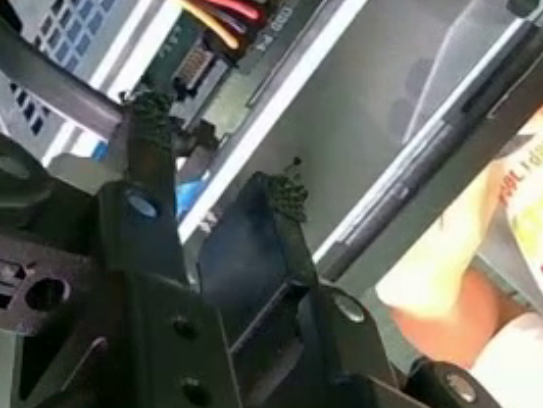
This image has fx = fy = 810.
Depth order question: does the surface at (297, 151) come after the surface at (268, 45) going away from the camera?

Yes.

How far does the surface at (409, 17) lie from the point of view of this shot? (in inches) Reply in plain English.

From the viewpoint of this photo, the surface at (409, 17) is 9.9 inches away.

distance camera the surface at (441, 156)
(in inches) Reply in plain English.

The estimated depth of the surface at (441, 156) from the camera is 8.9 inches.

